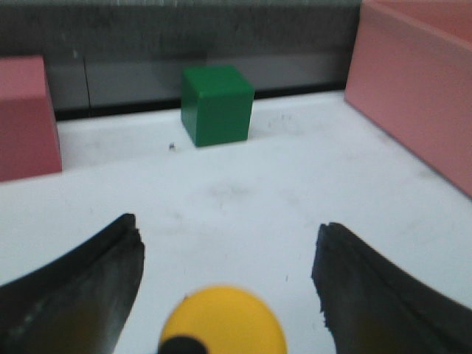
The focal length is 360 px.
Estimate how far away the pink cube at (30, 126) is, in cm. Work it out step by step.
True size ≈ 8.6 cm
Opposite edges: (30, 57), (30, 175)
Apparent size = 175 - 57 = 118 px
Depth = focal length · true size / apparent size = 360 · 8.6 / 118 = 26.2 cm
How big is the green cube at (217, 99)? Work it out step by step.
True size ≈ 6.8 cm
Opposite edges: (217, 66), (217, 143)
Apparent size = 143 - 66 = 77 px
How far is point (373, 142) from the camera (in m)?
0.35
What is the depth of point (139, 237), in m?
0.10
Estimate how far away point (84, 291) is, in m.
0.08
